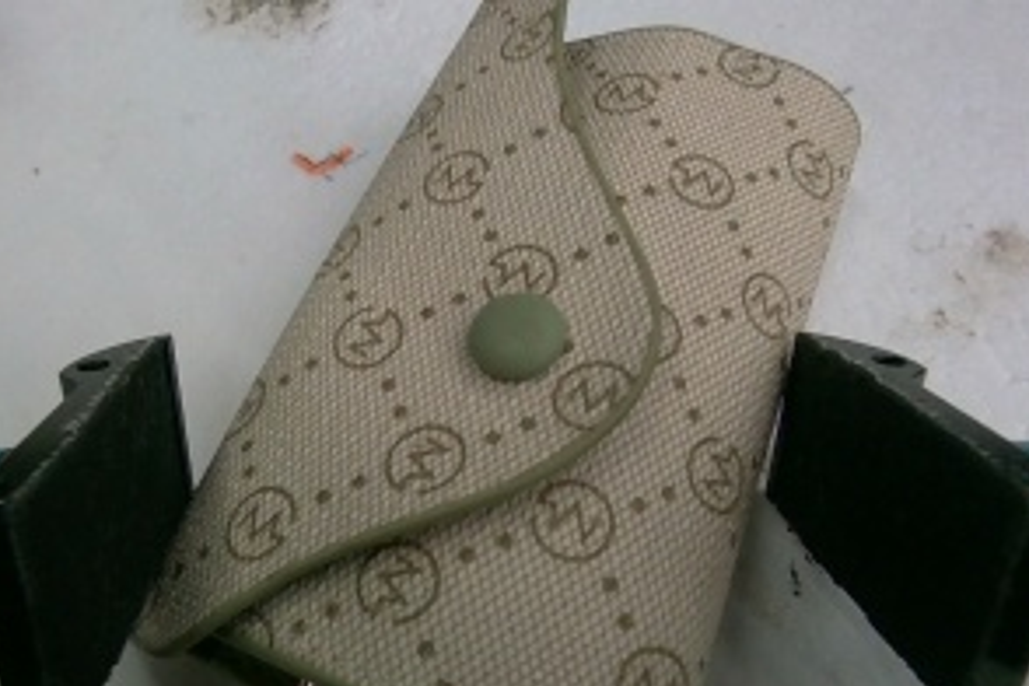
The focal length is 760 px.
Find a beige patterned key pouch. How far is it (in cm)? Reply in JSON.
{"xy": [460, 544], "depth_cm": 7.6}
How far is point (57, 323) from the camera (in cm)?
12.7
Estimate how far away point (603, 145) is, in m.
0.096
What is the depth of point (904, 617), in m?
0.072
